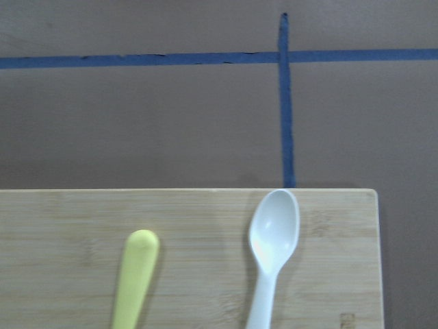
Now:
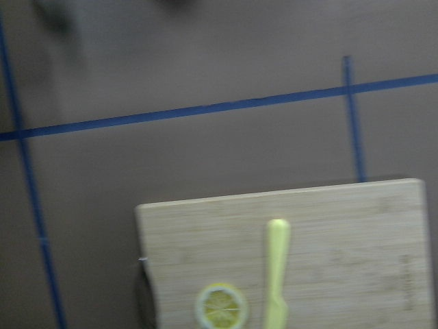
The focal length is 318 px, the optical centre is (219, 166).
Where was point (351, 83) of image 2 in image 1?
[288, 48]
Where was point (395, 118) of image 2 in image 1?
[345, 102]
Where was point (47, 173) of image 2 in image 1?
out of view
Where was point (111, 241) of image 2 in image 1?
out of view
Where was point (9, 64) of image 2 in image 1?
out of view
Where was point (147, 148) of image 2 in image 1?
out of view
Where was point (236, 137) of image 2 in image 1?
[118, 105]
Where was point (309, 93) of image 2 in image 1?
[228, 56]
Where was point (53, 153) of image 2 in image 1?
out of view
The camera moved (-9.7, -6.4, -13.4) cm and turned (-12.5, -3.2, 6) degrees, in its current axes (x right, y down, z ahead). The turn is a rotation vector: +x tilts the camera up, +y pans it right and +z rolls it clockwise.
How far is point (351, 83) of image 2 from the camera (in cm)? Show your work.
Match in image 1: (288, 48)
Lens distortion: small
With the camera's turn undone = (288, 48) rotated by (12.5, 3.2, -6) degrees = (298, -51)
Parallax in y = -51 - 83 = -134 px
Pixels from centre = -51 - 166 = -217 px
Depth = (focal length * move down - pixels from centre * move ahead) / parallax = (318 * (-6.4) - (-217) * (-13.4)) / (-134) = (-2035.2 - 2907.8) / (-134) = -4943 / (-134) = 36.9 cm
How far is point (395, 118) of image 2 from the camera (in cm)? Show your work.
Match in image 1: (345, 102)
Lens distortion: small
With the camera's turn undone = (345, 102) rotated by (12.5, 3.2, -6) degrees = (365, 7)
Parallax in y = 7 - 118 = -111 px
Pixels from centre = 7 - 166 = -159 px
Depth = (focal length * move down - pixels from centre * move ahead) / parallax = (318 * (-6.4) - (-159) * (-13.4)) / (-111) = (-2035.2 - 2130.6) / (-111) = -4165.8 / (-111) = 37.5 cm
